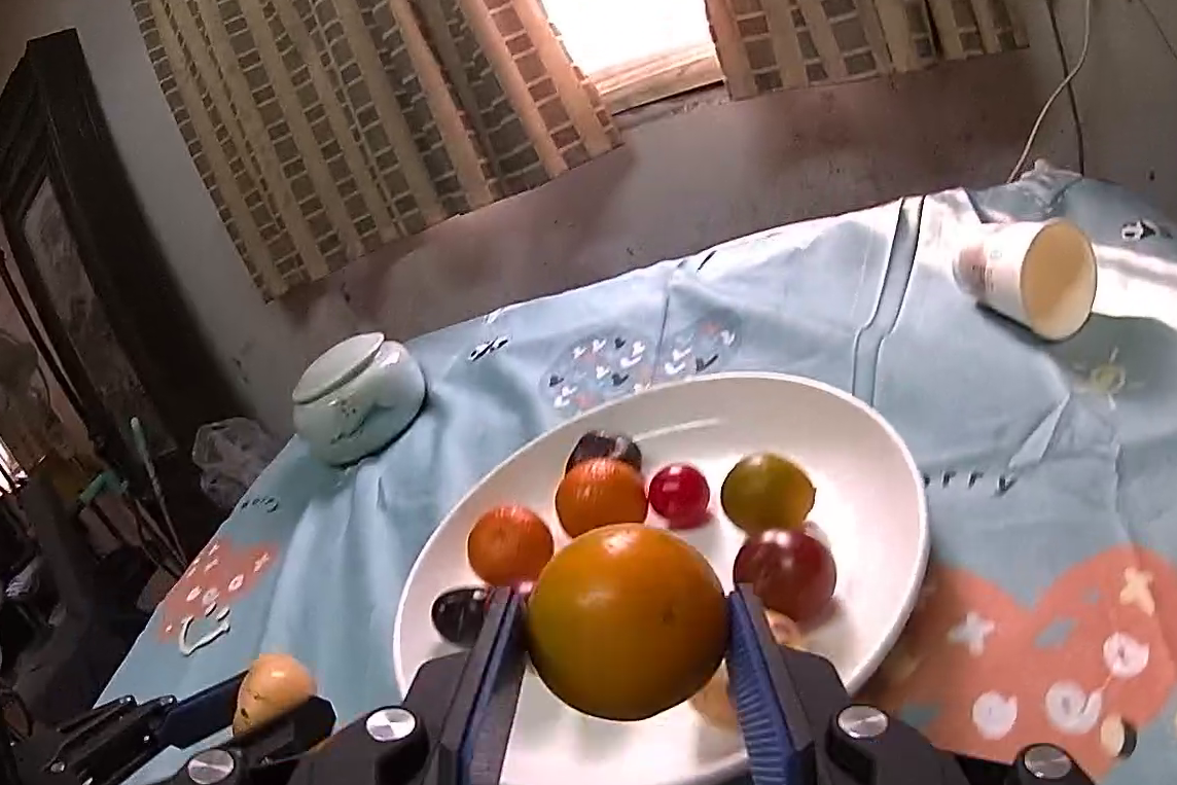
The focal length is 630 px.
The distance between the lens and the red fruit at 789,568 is 22.7 cm.
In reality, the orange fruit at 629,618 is 3.6 cm wide.
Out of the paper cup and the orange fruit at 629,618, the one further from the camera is the paper cup.
